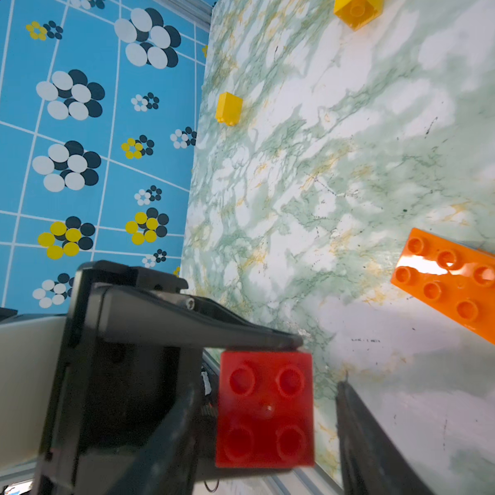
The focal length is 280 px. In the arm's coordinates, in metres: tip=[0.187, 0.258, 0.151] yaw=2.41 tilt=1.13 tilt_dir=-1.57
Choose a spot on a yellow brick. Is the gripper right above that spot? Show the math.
Yellow brick: at (228, 109)
Spot straight below the gripper: (275, 402)
Error right in the image ≈ -0.262 m
Error up in the image ≈ 0.346 m
Image right, in the arm's axes = (cos(yaw), sin(yaw)) = (cos(2.41), sin(2.41)) = (-0.744, 0.668)
Image up, in the arm's axes = (-sin(yaw), cos(yaw)) = (-0.668, -0.744)
Move = error right × image right + error up × image up = -0.262 × (-0.744, 0.668) + 0.346 × (-0.668, -0.744) = (-0.036, -0.432) m
Goal = tip + move = (0.187, 0.258) + (-0.036, -0.432) = (0.151, -0.174) m
Length of the move = √((-0.036)² + (-0.432)²) = 0.433 m
Lined up (within 0.02 m)? 0.433 ≥ 0.02, so no
